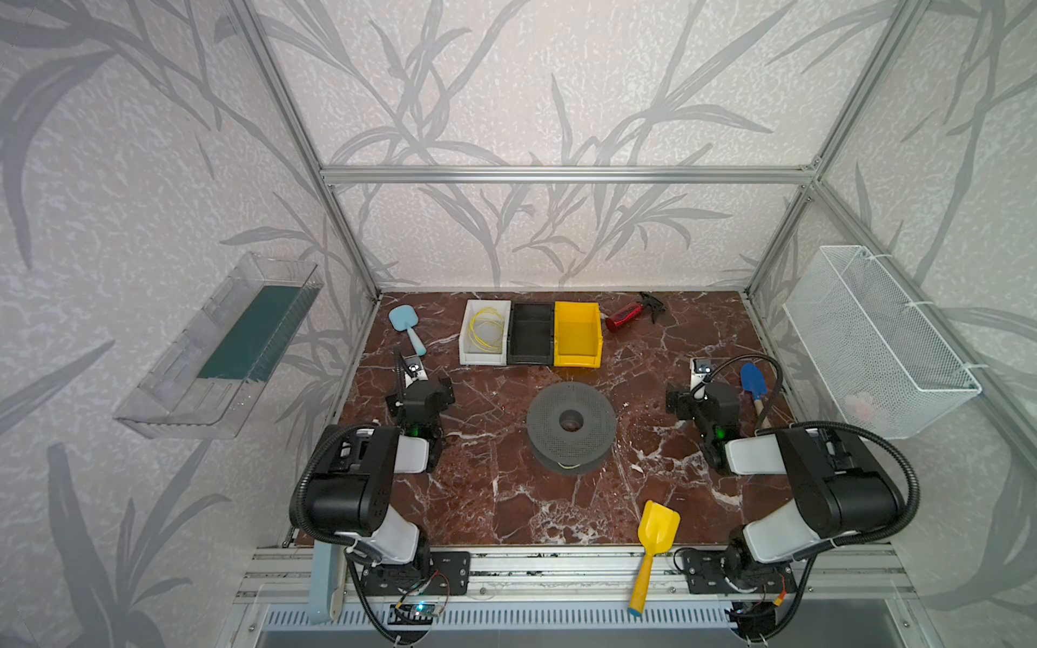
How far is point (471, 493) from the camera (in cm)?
85.4
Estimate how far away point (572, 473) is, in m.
0.877
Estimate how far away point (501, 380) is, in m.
1.035
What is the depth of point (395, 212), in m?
1.065
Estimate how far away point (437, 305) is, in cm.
119.9
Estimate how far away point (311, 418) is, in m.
0.966
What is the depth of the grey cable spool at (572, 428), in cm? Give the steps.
Edge pixels: (572, 380), (572, 476)
Real span ≈ 21.1 cm
Span in the image = 476 - 380 = 96 px
Focal length ≈ 400 px
Depth = focal length * real span / span in the image = 400 * 21.1 / 96 = 87.9 cm
